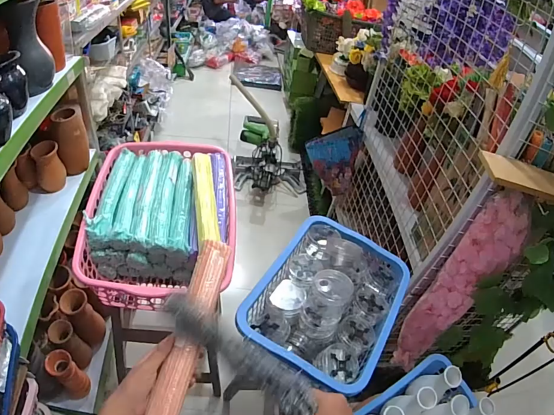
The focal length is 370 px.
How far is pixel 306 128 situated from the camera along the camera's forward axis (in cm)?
241.2

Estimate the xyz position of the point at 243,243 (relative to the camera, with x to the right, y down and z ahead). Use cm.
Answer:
(-18.0, 19.1, 195.9)

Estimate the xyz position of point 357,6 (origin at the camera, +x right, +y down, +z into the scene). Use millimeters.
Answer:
(630, -1394, 2256)

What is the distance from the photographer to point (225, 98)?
9.833ft

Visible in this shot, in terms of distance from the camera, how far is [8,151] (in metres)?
0.625

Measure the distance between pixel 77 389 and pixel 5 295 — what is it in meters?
0.462

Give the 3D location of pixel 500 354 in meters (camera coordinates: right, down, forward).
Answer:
(1.170, 0.676, 1.487)

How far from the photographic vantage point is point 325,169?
1.701m

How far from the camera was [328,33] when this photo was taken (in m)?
2.113

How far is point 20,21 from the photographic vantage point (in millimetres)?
677

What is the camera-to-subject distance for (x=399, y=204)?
1.275m

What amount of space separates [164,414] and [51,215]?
34.97 inches

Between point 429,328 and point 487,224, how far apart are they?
35.7 cm

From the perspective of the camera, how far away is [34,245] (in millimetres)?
916

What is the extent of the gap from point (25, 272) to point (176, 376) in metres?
0.707

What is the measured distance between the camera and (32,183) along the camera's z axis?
1036 millimetres
